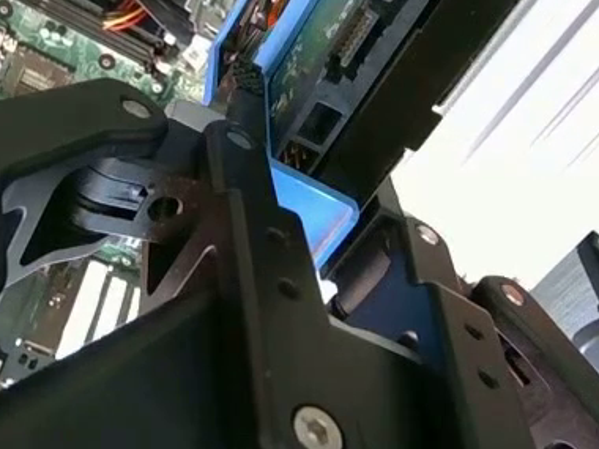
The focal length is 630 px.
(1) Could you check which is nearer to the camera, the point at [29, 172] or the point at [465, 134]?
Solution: point at [29, 172]
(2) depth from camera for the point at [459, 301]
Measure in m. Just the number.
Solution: 0.102
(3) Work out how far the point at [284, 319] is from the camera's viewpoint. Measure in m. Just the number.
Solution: 0.077
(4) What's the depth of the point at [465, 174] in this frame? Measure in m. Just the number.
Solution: 0.505
